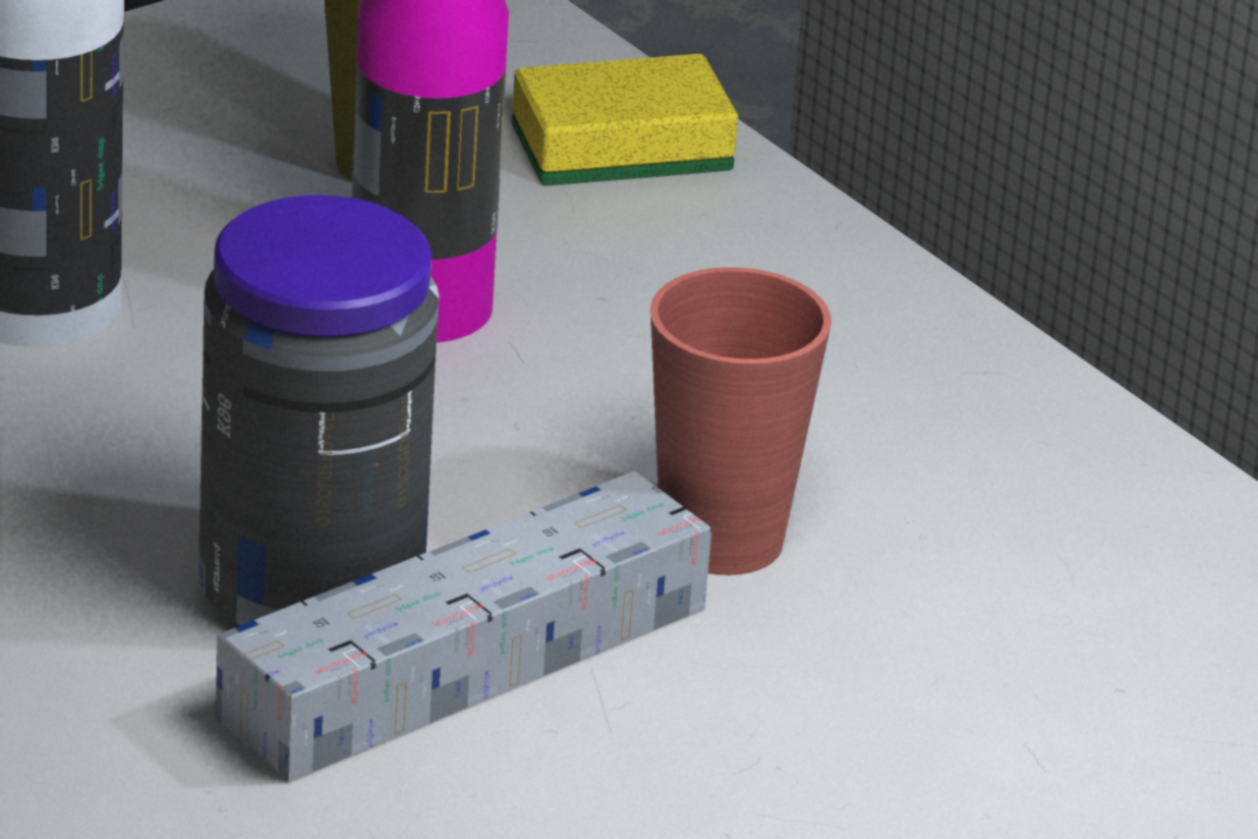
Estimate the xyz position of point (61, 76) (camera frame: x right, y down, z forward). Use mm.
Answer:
(-222, -134, 2004)

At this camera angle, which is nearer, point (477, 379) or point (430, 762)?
point (430, 762)

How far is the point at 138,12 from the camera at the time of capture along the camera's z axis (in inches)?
90.92

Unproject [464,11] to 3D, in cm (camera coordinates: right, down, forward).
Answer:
(-6.5, -16.1, 201.5)

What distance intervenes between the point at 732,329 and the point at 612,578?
0.123 metres

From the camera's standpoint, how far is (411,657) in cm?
184.7

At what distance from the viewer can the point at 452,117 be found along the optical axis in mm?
2034

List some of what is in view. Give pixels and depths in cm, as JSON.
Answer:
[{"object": "jar", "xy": [314, 401], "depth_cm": 184.3}, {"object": "box", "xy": [460, 624], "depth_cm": 185.9}]

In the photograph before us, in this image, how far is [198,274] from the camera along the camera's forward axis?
2124 mm

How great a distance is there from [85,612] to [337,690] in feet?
0.442

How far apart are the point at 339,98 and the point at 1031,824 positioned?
1.678 ft

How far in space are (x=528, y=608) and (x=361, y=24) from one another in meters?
0.284

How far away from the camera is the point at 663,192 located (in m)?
2.204

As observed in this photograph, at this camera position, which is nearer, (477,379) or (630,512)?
(630,512)

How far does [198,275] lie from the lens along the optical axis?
2.123 m

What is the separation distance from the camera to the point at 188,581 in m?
1.939

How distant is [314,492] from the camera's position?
186.4cm
